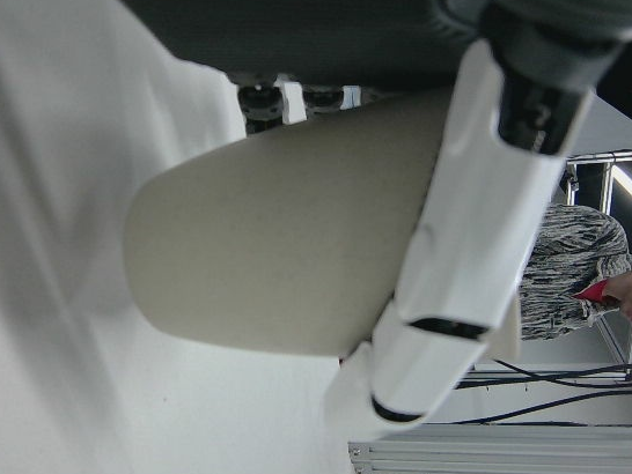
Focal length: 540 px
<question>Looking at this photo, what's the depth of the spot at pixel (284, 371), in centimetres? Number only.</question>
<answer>39.4</answer>
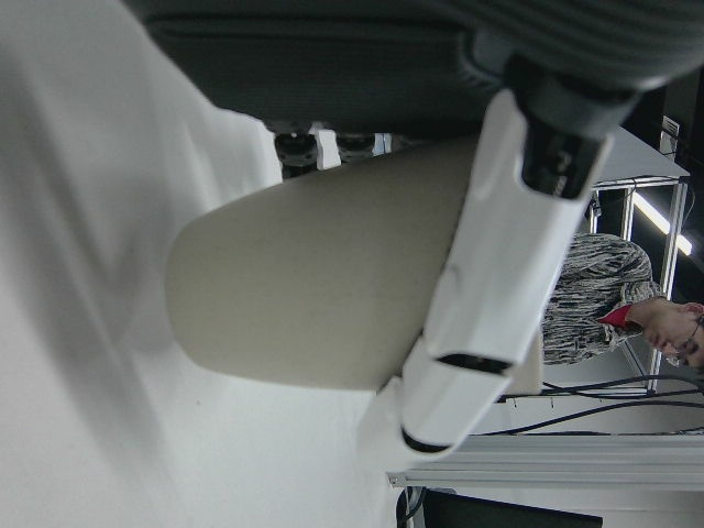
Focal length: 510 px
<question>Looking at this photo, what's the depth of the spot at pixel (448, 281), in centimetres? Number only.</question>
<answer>8.8</answer>
